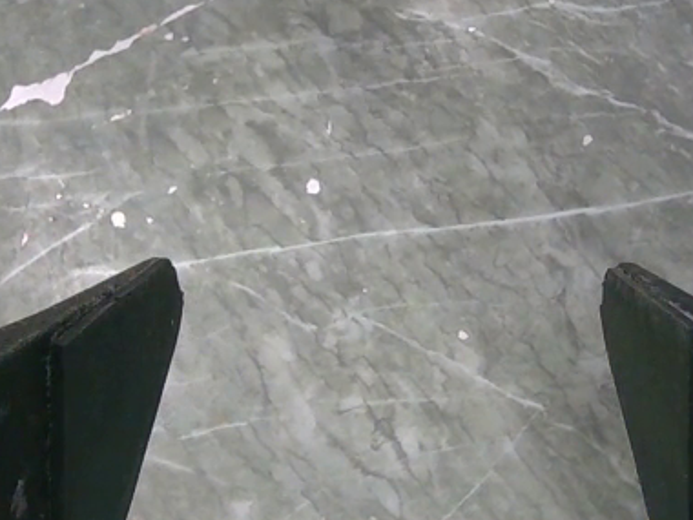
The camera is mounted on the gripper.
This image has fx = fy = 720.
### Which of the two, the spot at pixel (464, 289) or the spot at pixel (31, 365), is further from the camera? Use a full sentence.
Of the spot at pixel (464, 289) and the spot at pixel (31, 365), the one farther from the camera is the spot at pixel (464, 289).

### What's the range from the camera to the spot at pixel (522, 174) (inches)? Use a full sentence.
From where the picture was taken, the spot at pixel (522, 174) is about 12.9 inches away.

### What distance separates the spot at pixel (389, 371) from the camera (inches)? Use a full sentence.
The spot at pixel (389, 371) appears at a camera distance of 12.7 inches.

